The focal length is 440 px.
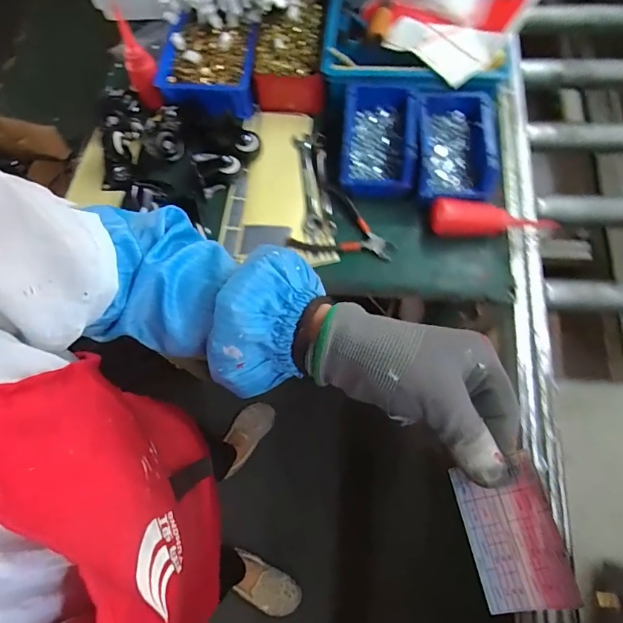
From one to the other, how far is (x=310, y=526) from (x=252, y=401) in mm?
366

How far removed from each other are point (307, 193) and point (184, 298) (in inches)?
15.95

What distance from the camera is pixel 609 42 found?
34.43 inches

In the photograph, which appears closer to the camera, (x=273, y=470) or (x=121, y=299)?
(x=121, y=299)

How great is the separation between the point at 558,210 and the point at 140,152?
673mm

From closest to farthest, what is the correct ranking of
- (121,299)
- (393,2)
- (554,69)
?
(121,299) → (393,2) → (554,69)

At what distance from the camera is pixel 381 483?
1.180 m

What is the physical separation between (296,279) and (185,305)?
8.1 centimetres

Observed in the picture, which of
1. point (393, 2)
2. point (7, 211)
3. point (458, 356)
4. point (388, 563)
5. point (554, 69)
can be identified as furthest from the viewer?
point (388, 563)

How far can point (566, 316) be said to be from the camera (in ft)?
3.601

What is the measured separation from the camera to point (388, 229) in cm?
65.7

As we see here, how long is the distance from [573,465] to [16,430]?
57.9 cm

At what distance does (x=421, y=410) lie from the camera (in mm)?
251

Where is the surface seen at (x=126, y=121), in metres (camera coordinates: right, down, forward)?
(-0.299, -0.307, 0.713)

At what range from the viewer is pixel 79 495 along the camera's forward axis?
0.719 feet

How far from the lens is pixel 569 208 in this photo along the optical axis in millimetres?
706

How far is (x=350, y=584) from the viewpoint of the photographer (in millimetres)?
1132

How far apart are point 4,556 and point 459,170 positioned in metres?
0.674

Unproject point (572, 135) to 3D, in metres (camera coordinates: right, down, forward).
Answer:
(0.433, -0.291, 0.731)

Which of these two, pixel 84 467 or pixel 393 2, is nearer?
pixel 84 467

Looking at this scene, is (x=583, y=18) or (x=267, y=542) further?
(x=267, y=542)

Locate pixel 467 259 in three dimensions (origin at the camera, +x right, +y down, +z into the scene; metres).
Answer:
(0.220, -0.073, 0.624)

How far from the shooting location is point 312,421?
4.083 feet
